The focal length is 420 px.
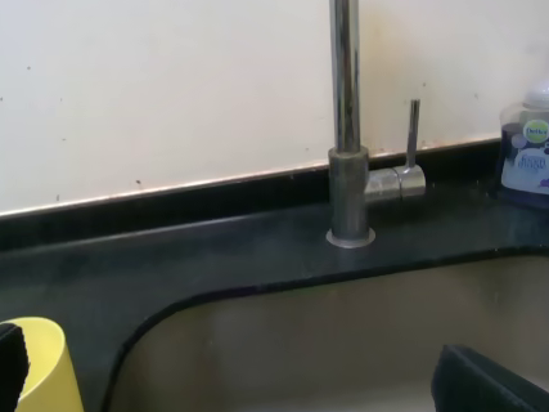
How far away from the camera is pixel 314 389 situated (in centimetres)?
44.4

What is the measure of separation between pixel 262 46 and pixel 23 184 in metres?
0.319

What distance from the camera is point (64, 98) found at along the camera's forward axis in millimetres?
440

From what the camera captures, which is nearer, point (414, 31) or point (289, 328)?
point (289, 328)

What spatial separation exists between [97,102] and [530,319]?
49.4 centimetres

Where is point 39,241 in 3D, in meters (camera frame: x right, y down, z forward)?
(-0.288, 0.043, 0.486)

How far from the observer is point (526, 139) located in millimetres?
478

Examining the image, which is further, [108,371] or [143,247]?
[143,247]

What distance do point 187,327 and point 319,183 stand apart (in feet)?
0.767

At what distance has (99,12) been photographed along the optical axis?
0.415 meters

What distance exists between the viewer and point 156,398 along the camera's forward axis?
0.356m

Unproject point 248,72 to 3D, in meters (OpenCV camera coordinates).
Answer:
(-0.029, -0.146, 0.463)

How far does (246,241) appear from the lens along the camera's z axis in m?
0.465

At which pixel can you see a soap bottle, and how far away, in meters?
(547,140), 0.468 meters

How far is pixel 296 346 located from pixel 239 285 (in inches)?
3.51

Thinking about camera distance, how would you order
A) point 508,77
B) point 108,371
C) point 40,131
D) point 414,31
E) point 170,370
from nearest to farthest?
1. point 108,371
2. point 170,370
3. point 40,131
4. point 414,31
5. point 508,77

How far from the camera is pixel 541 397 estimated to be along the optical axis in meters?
0.077

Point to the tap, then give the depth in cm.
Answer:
(342, 115), 39.2 cm

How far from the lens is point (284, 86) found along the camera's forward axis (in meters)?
0.475
